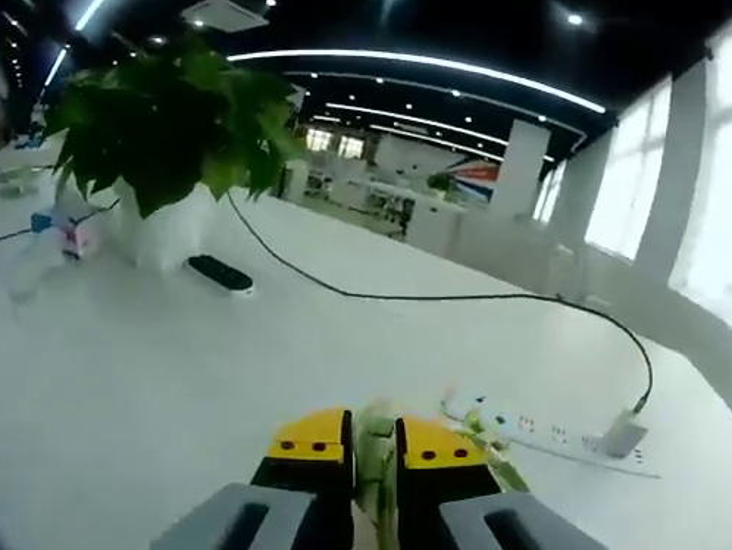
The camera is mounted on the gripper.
Compute the depth of the potted plant at pixel 172,125 in camera coordinates. -> Estimated at 25.8 cm.
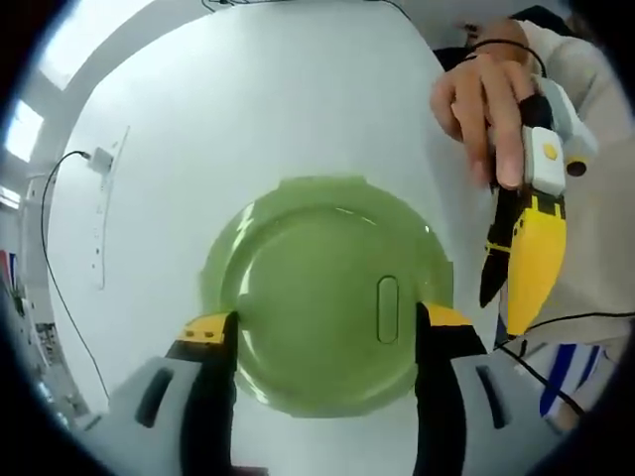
Compute the depth of the round pale-green plastic container at pixel 327,293 in camera coordinates. -> Estimated at 11.9 cm.
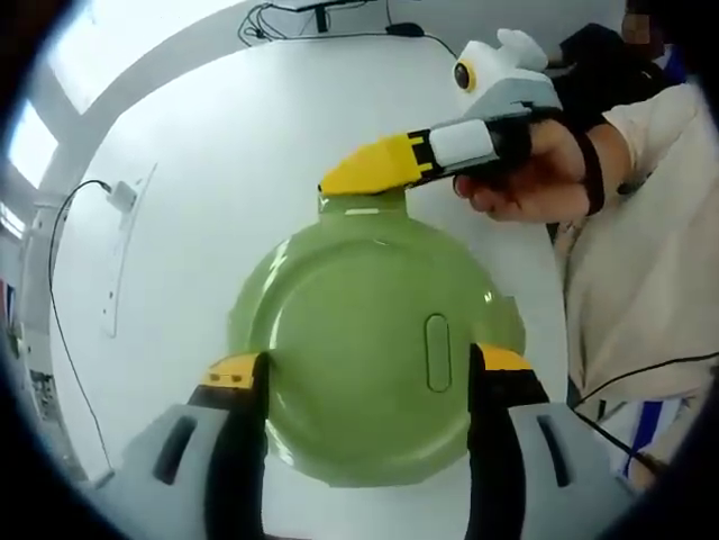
Compute the depth of the white tabletop at pixel 225,158 in camera coordinates. -> Estimated at 25.4 cm.
